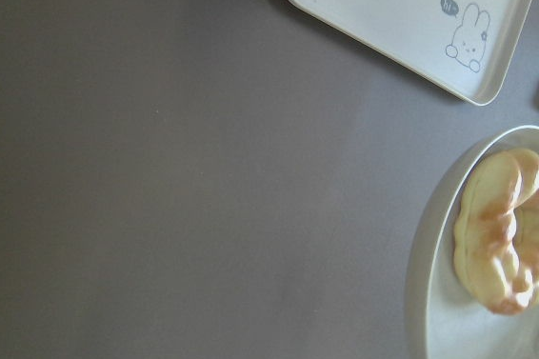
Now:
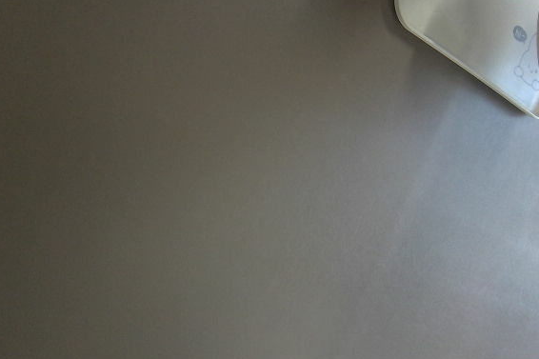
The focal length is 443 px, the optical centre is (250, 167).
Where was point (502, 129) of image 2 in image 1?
[436, 119]
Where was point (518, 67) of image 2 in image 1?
[450, 46]
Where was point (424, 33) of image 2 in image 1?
[321, 10]
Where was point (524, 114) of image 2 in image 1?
[461, 101]
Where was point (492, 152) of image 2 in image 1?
[426, 148]
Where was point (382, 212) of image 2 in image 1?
[289, 229]
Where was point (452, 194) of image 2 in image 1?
[379, 200]
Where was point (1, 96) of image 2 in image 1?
out of view
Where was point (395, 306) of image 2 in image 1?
[318, 334]
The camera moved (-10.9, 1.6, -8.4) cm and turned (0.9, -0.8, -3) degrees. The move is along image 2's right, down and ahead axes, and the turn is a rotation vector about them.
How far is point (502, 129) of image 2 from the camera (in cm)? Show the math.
Same point in image 1: (436, 119)
Lens distortion: small
Corrected for the turn = (436, 119) rotated by (-0.9, 0.8, 3) degrees = (445, 136)
Shift in x = 445 - 502 = -57 px
Pixels from centre = 445 - 250 = 195 px
Depth = (focal length * move right - pixels from centre * move ahead) / shift = (443 * (-10.9) - 195 * (-8.4)) / (-57) = (-4828.7 - (-1638)) / (-57) = -3190.7 / (-57) = 56.0 cm
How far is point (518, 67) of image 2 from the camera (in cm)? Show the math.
Same point in image 1: (450, 46)
Lens distortion: small
Corrected for the turn = (450, 46) rotated by (-0.9, 0.8, 3) degrees = (463, 63)
Shift in x = 463 - 518 = -55 px
Pixels from centre = 463 - 250 = 213 px
Depth = (focal length * move right - pixels from centre * move ahead) / shift = (443 * (-10.9) - 213 * (-8.4)) / (-55) = (-4828.7 - (-1789.2)) / (-55) = -3039.5 / (-55) = 55.3 cm
